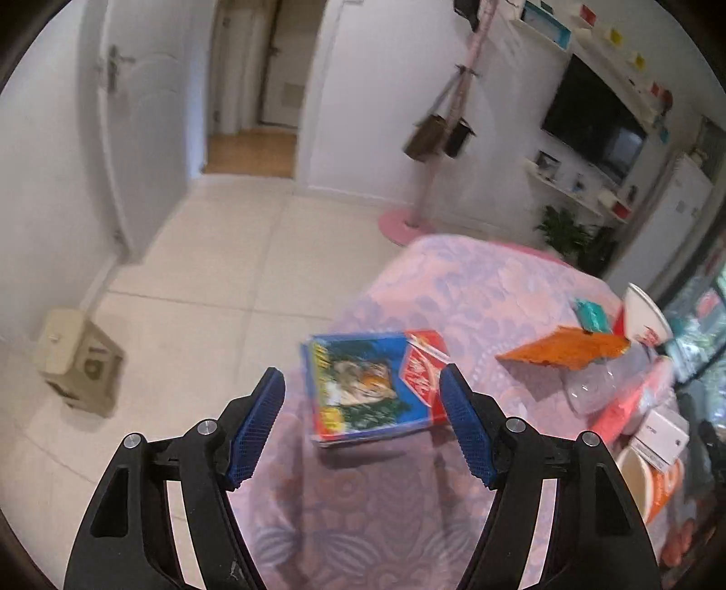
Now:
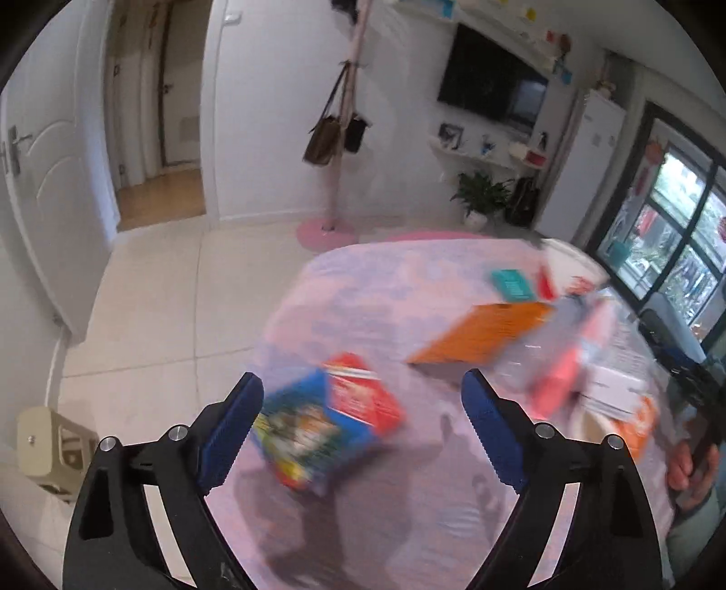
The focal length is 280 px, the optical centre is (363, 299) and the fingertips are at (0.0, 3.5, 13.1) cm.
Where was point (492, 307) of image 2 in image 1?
[576, 331]
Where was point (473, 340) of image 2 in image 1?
[556, 355]
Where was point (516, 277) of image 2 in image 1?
[597, 312]
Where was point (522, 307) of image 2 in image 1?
[602, 337]
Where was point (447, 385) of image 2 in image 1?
[524, 389]
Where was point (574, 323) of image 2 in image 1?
[640, 367]
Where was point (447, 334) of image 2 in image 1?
[534, 343]
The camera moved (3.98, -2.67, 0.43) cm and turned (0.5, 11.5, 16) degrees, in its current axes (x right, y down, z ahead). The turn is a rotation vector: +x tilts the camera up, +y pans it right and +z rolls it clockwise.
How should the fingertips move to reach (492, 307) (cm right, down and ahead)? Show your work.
Match in image 1: (576, 331)
Lens distortion: too large to triangulate
Depth: about 24.4 cm
Right of the camera: about 12.2 cm
Down from the camera: about 0.8 cm
Offset = (right, down, depth) - fingertips = (12.2, 0.8, 24.4) - (0.0, 3.5, 13.1) = (12.2, -2.7, 11.3) cm
Between the fingers? no
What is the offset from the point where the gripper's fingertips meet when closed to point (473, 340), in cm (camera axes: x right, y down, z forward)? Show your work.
Match in image 1: (556, 355)
Lens distortion: too large to triangulate
Depth: about 20.1 cm
Right of the camera: about 8.5 cm
Down from the camera: about 3.1 cm
Offset = (right, down, depth) - fingertips = (8.5, 3.1, 20.1) - (0.0, 3.5, 13.1) = (8.5, -0.4, 7.0) cm
Between the fingers? no
